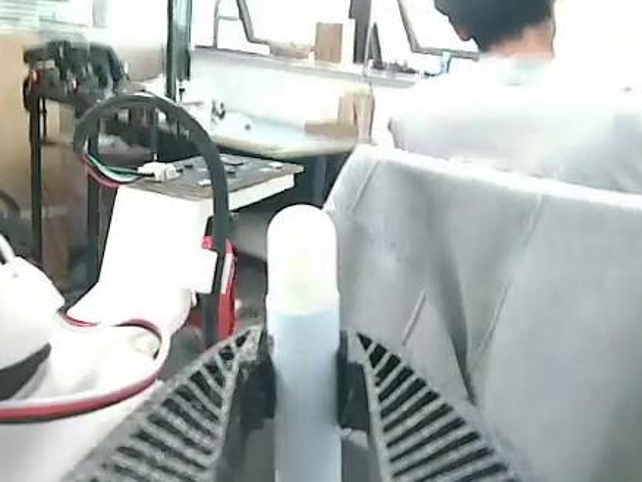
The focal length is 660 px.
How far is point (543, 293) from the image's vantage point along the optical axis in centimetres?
55.1

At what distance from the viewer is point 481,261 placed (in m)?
0.578

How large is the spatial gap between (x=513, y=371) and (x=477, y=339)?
0.136ft

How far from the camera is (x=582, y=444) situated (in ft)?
1.830

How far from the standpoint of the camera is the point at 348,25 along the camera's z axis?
4.305 ft

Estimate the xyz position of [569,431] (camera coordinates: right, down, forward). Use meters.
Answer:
(0.210, 0.161, 0.561)

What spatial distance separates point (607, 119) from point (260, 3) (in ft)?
3.103

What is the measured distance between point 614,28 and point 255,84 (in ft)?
2.362

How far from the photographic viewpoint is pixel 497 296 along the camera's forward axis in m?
0.578

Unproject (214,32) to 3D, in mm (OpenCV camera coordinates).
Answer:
(-245, -482, 1541)

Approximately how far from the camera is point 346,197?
1.979 ft

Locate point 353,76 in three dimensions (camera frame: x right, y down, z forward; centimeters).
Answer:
(6.4, -31.9, 128.4)

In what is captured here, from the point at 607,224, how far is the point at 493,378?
0.170 metres

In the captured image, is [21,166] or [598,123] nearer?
[598,123]

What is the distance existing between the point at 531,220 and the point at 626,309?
0.102 meters

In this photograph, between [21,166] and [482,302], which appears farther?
[21,166]

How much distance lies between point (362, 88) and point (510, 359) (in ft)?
2.651

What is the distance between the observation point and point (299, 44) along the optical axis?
136.7 centimetres

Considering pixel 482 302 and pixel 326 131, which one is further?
pixel 326 131

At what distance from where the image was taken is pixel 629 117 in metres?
0.666

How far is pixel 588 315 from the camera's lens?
53.5 cm
